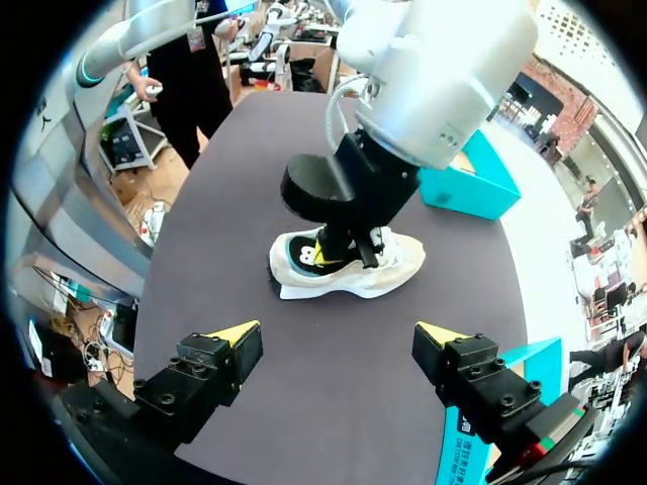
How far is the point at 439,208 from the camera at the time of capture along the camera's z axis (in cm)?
53.0

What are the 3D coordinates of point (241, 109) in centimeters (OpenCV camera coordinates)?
(-37.0, -52.9, 62.2)

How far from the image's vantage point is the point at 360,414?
28.6 centimetres

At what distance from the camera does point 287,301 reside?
0.361 metres

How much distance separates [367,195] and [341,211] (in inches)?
1.04

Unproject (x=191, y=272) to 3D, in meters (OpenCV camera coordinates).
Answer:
(-0.290, 0.047, 0.347)

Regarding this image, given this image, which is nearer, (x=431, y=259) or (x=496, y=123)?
(x=431, y=259)

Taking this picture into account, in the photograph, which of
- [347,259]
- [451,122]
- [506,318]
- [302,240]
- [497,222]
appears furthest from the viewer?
[497,222]

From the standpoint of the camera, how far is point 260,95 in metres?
0.690

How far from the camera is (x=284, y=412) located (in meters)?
0.270

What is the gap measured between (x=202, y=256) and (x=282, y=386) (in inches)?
11.40

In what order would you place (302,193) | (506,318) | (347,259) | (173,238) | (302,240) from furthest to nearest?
(506,318)
(173,238)
(302,240)
(347,259)
(302,193)

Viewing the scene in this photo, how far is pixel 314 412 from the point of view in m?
0.278

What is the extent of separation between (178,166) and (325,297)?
190.8 centimetres

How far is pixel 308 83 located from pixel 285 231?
2135mm

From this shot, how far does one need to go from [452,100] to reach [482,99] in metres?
0.025

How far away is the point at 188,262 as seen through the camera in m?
0.354

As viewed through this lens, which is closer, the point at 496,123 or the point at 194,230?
the point at 194,230

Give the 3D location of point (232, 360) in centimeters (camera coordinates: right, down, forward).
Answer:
(-4.3, 4.6, 7.0)

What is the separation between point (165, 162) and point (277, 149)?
1.782 m

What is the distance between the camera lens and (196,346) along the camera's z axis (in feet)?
0.207

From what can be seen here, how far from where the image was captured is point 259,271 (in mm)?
376

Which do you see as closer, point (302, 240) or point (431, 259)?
point (302, 240)
